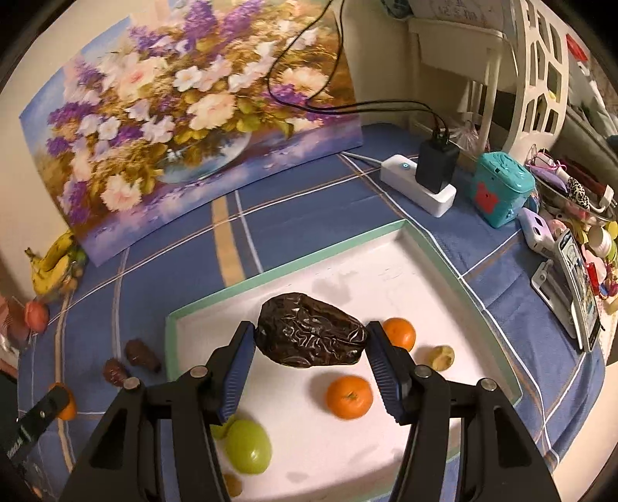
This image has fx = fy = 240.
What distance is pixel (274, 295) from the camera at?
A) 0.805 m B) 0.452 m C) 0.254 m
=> C) 0.254 m
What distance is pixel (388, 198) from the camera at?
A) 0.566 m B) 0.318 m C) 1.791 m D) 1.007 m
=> B) 0.318 m
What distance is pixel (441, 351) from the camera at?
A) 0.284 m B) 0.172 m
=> B) 0.172 m
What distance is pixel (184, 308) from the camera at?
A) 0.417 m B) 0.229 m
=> B) 0.229 m
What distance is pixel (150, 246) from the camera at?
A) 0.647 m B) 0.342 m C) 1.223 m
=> B) 0.342 m
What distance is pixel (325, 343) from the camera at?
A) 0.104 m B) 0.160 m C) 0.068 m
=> A) 0.104 m
